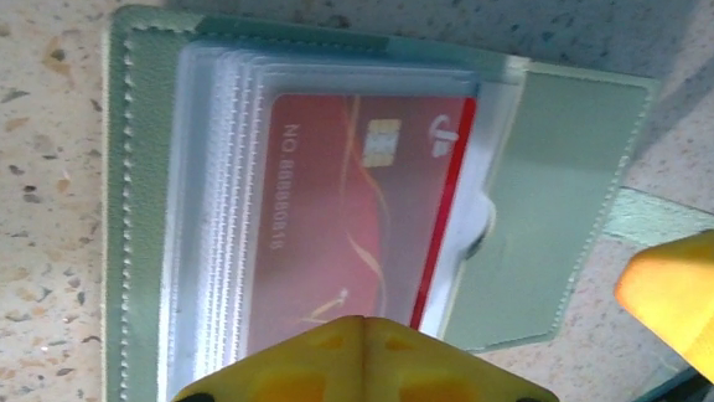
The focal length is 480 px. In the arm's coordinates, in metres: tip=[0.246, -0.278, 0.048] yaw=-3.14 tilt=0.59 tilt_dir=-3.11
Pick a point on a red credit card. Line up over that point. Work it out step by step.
Red credit card: pixel (357, 192)
Where the gripper would land: (310, 283)
Error right in the picture ≈ 0.012 m
Error up in the picture ≈ 0.020 m
Picture right, in the arm's axes = (cos(yaw), sin(yaw)) = (cos(-3.14), sin(-3.14)) = (-1.000, -0.002)
Picture up, in the arm's axes = (-sin(yaw), cos(yaw)) = (0.002, -1.000)
Move = error right × picture right + error up × picture up = 0.012 × (-1.000, -0.002) + 0.020 × (0.002, -1.000) = (-0.012, -0.020) m
Target = tip + move = (0.246, -0.278) + (-0.012, -0.020) = (0.234, -0.298) m
Length of the move = √((-0.012)² + (-0.020)²) = 0.023 m
Lined up before moving (within 0.02 m)? 0.023 ≥ 0.02, so no
